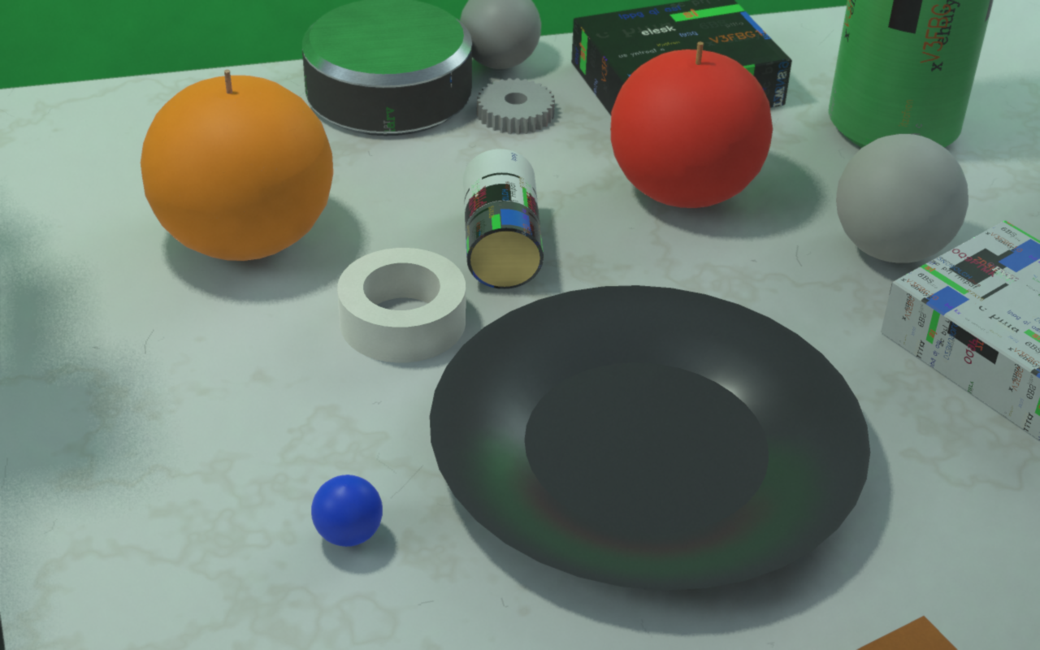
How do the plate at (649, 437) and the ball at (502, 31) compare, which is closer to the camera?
The plate.
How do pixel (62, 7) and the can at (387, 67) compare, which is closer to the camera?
The can at (387, 67).
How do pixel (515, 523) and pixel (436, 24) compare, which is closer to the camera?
Pixel (515, 523).
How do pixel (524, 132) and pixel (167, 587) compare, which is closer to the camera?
Pixel (167, 587).
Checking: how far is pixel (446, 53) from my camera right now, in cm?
About 74.8 centimeters.
